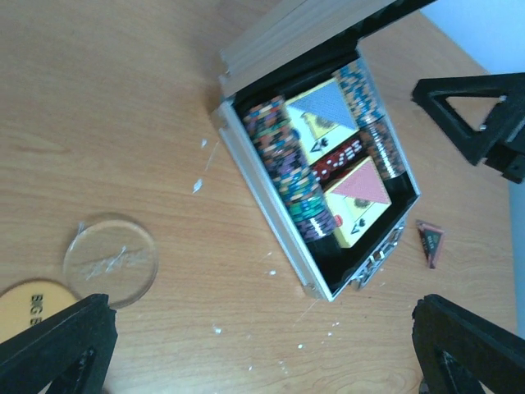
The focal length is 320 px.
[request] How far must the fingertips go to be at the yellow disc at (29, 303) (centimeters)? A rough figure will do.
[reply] 18 cm
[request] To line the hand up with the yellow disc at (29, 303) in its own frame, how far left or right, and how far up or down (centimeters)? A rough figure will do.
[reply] 14 cm to the left, then 7 cm down
